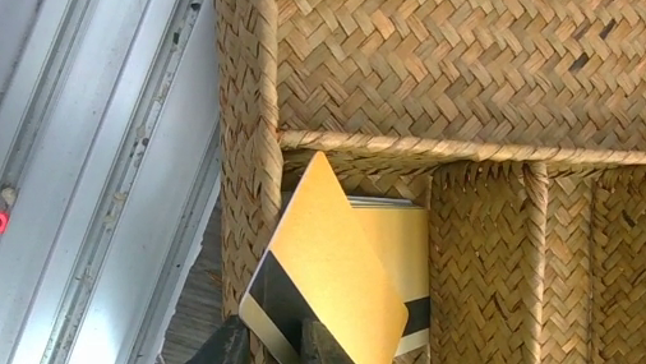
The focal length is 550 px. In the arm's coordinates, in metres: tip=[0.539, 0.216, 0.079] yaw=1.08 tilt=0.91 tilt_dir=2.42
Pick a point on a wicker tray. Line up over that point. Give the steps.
Wicker tray: at (628, 238)
Where the gripper would land: (269, 333)
Offset right in the picture: about 0.160 m
Offset up in the picture: about 0.030 m
Picture right, in the arm's axes = (cos(yaw), sin(yaw)) = (cos(1.08), sin(1.08)) = (0.471, 0.882)
Picture up, in the arm's axes = (-sin(yaw), cos(yaw)) = (-0.882, 0.471)
Move = offset right * picture right + offset up * picture up = 0.160 * (0.471, 0.882) + 0.030 * (-0.882, 0.471) = (0.049, 0.155) m
Goal = tip + move = (0.539, 0.216) + (0.049, 0.155) = (0.588, 0.371) m
Length of the move = sqrt(0.049^2 + 0.155^2) = 0.163 m
Lined up to begin with (within 0.02 m)? 0.163 >= 0.02, so no
